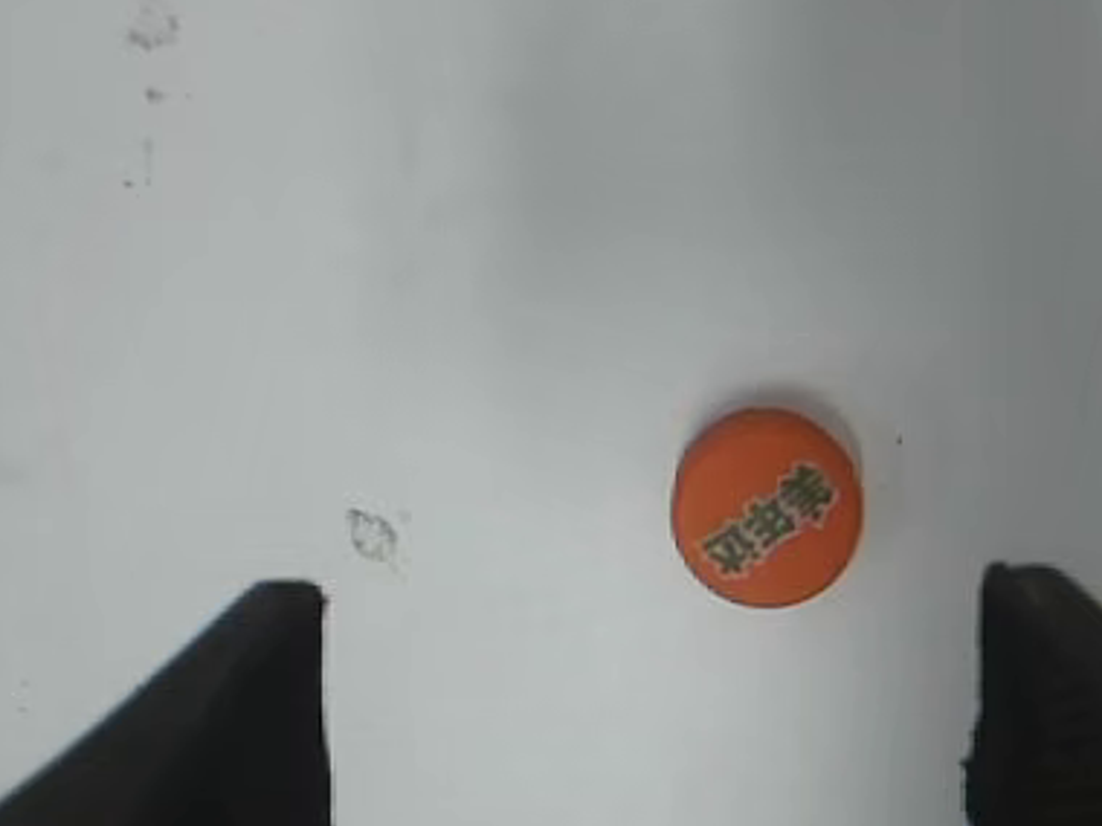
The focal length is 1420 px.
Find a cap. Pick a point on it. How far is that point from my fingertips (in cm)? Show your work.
Where the fingertips would meet: at (654, 685), depth ≈ 12.1 cm
Cap: at (764, 499), depth ≈ 21.4 cm
Ahead = object depth - fingertip depth = 21.4 - 12.1 = 9.3 cm
Right of the fingertips ≈ 1.6 cm
Down from the fingertips ≈ -0.9 cm
Total distance = sqrt(ahead^2 + right^2 + down^2) = sqrt(9.3^2 + 1.6^2 + (-0.9)^2) = 9.5 cm
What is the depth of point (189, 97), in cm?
22.0
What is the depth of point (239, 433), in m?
0.230
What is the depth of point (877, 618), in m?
0.228
